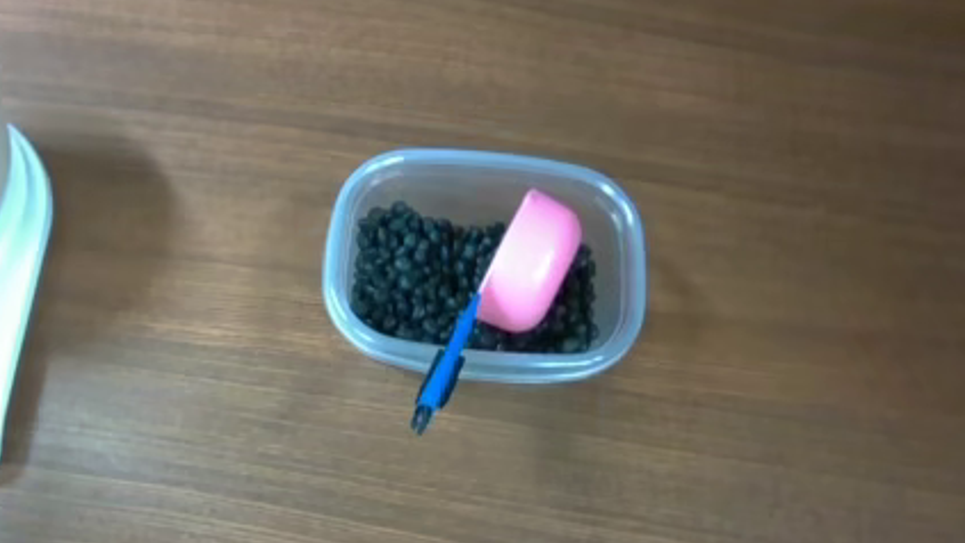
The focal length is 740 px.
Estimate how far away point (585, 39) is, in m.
0.507
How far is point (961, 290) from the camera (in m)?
0.461
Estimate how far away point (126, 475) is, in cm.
40.5
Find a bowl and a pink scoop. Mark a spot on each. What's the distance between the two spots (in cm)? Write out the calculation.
Bowl: pixel (461, 185), depth ≈ 40.4 cm
Pink scoop: pixel (532, 258), depth ≈ 36.3 cm
Difference in the image plane ≈ 5.5 cm
Depth difference = 40.4 − 36.3 = 4.1 cm
Distance = √(difference in the image plane² + depth difference²) = √(5.5² + 4.1²) = 6.9 cm
